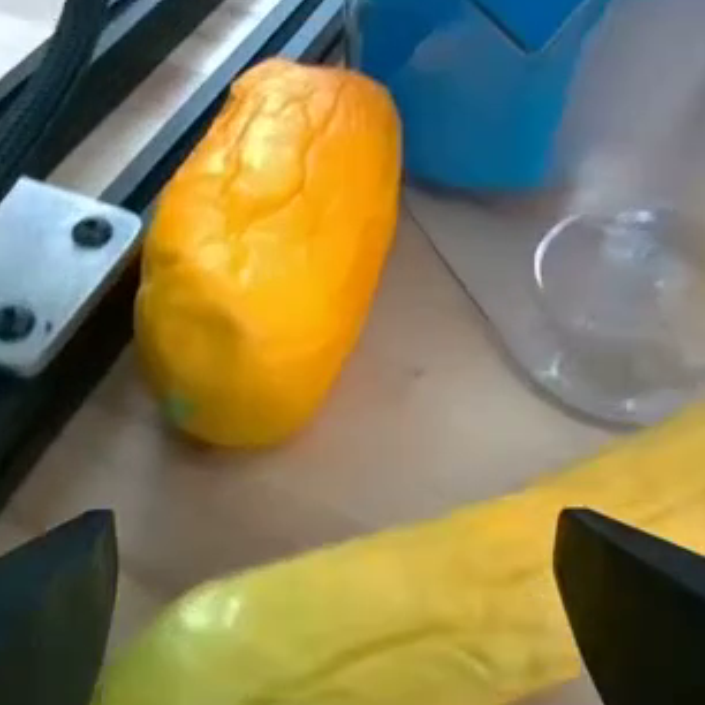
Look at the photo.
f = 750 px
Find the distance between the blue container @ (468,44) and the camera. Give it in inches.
approx. 7.4 inches
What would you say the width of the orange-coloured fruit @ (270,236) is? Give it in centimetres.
approx. 4.8 centimetres
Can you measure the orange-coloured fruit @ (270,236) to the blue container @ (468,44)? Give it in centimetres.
approx. 9.2 centimetres
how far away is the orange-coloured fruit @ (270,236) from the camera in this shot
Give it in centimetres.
approx. 13.8 centimetres
